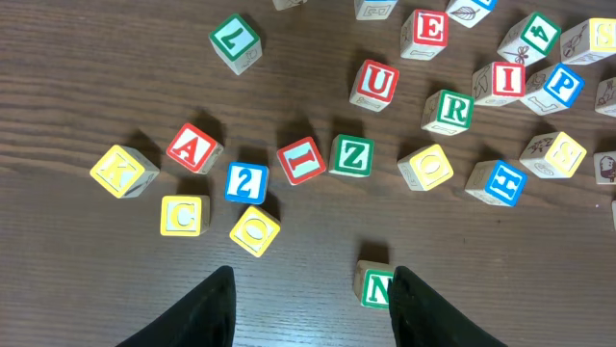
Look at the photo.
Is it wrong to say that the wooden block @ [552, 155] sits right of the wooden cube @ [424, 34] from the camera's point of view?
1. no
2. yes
1
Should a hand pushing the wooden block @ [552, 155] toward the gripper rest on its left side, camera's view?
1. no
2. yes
1
